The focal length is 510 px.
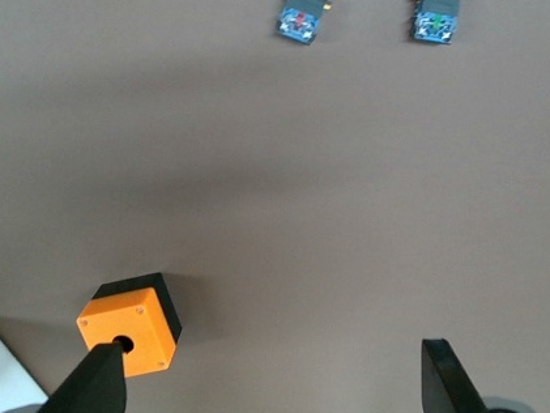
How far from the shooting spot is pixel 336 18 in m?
0.45

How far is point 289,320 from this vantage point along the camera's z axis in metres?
0.58

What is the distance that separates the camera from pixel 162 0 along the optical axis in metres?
0.45

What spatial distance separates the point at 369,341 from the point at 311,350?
6.6 cm

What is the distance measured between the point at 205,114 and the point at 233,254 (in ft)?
0.50

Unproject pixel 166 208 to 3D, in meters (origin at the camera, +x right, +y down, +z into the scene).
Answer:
(-0.111, 0.001, 0.532)

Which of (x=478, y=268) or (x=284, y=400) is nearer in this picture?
(x=478, y=268)

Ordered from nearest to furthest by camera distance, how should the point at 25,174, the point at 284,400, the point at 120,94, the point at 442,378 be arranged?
the point at 442,378, the point at 120,94, the point at 25,174, the point at 284,400

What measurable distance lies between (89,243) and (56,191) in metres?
0.07

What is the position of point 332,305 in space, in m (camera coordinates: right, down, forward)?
(0.064, 0.108, 0.566)

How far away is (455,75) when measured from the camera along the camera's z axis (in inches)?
18.13

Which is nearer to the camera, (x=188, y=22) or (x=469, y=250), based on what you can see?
(x=188, y=22)

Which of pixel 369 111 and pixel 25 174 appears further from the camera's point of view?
pixel 25 174

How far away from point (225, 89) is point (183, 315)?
0.26 m

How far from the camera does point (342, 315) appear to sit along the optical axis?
0.57 m

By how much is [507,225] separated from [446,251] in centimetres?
6.9

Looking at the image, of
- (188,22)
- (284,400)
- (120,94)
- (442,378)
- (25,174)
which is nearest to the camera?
(442,378)

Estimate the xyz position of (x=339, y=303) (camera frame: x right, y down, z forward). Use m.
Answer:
(0.071, 0.106, 0.564)

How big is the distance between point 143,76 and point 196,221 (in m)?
0.16

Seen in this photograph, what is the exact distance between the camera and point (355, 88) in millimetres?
472

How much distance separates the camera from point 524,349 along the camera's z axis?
0.57m

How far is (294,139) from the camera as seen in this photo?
494 mm

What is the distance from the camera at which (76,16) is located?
1.517 ft
